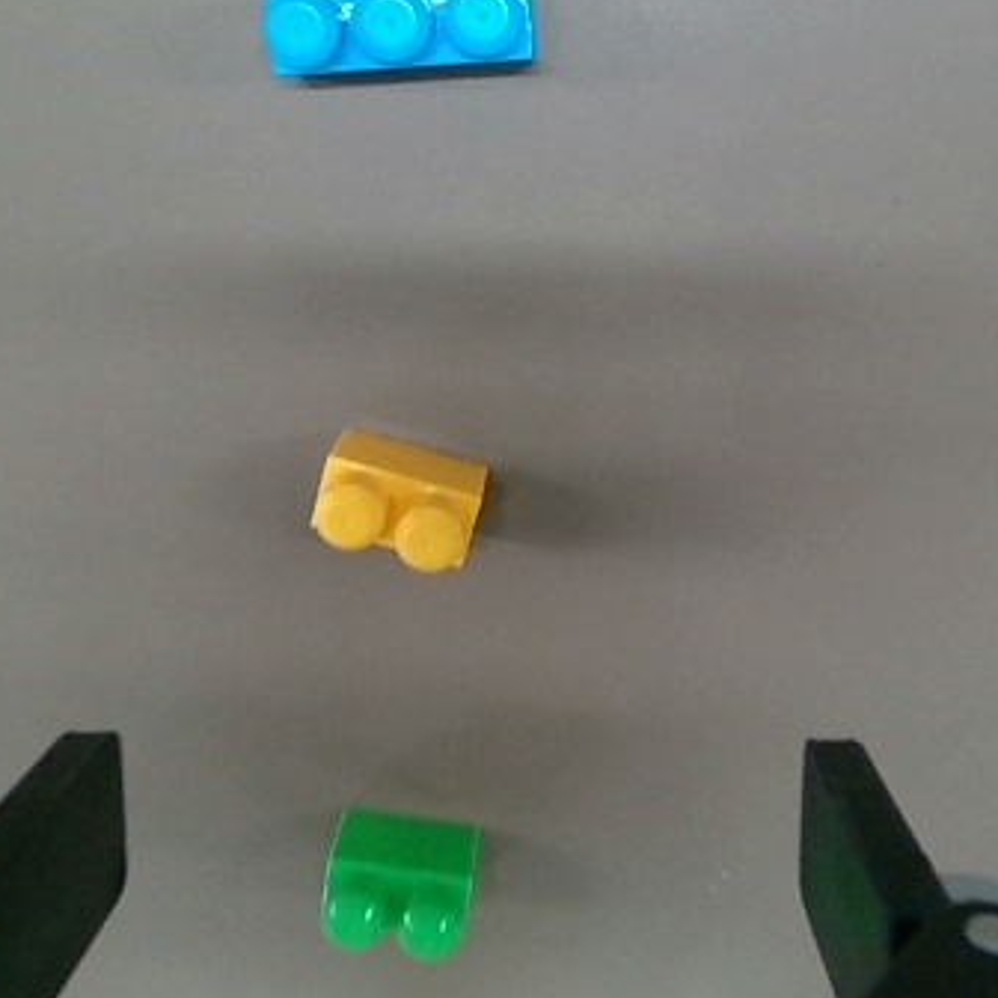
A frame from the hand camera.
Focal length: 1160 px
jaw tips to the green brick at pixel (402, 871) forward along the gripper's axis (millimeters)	309
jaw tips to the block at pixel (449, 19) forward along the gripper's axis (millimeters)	249
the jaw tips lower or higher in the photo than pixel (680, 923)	higher
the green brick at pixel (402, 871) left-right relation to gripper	left
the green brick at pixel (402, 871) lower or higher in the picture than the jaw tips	lower
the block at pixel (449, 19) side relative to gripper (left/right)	left
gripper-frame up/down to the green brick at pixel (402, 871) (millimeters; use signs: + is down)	198
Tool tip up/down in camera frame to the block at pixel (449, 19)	up
